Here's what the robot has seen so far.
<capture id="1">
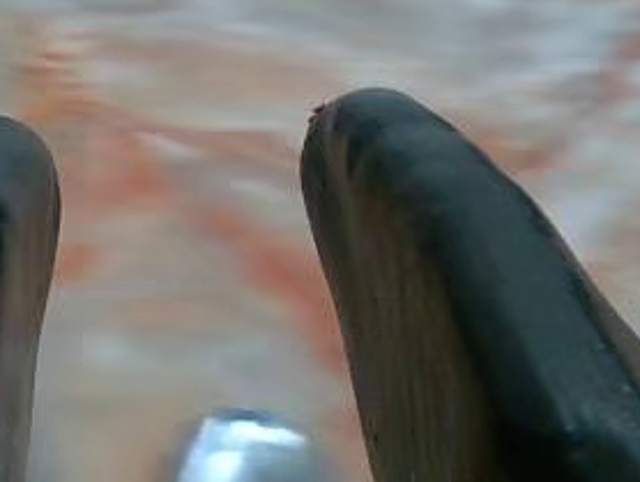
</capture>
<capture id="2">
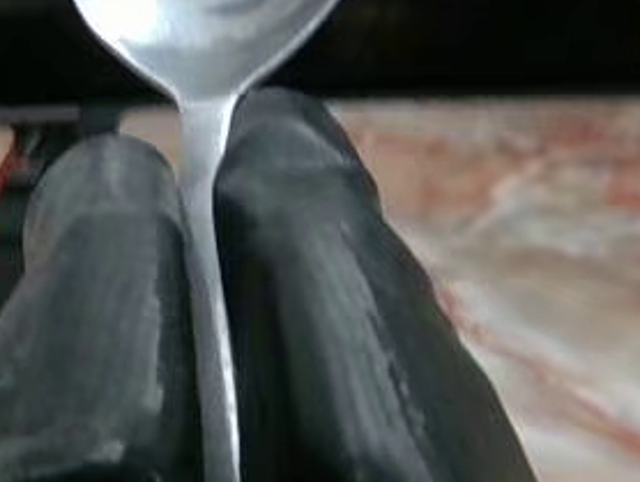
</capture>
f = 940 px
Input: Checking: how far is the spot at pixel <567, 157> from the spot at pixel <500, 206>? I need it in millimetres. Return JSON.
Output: {"result_mm": 153}
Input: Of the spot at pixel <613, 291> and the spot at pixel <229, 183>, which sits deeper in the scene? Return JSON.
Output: {"result": "spot at pixel <613, 291>"}
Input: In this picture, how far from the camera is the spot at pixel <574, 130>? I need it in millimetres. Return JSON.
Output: {"result_mm": 865}
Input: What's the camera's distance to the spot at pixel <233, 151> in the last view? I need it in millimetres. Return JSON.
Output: {"result_mm": 95}
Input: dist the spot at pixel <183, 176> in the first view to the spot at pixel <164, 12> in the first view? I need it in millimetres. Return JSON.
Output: {"result_mm": 158}
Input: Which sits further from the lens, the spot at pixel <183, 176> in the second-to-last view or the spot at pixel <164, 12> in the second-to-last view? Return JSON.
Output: {"result": "spot at pixel <164, 12> in the second-to-last view"}
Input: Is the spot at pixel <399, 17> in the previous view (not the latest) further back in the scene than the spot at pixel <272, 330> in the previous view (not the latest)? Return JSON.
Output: {"result": true}
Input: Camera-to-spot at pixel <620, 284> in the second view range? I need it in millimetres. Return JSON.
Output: {"result_mm": 542}
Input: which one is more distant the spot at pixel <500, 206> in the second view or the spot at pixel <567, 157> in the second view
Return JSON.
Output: {"result": "spot at pixel <567, 157> in the second view"}
